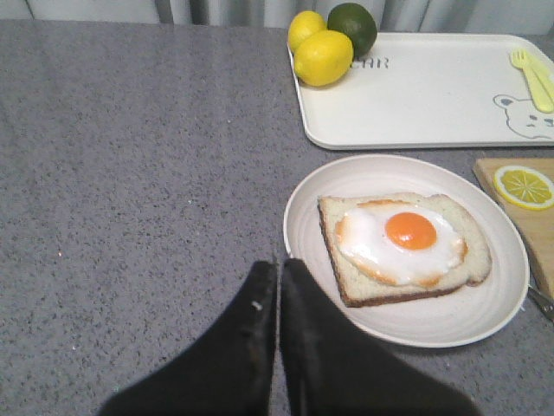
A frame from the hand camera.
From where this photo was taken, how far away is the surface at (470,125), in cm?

50.7 cm

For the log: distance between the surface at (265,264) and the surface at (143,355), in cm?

22.3 cm

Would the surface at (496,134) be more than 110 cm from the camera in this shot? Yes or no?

no

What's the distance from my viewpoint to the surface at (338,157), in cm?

45.9 cm

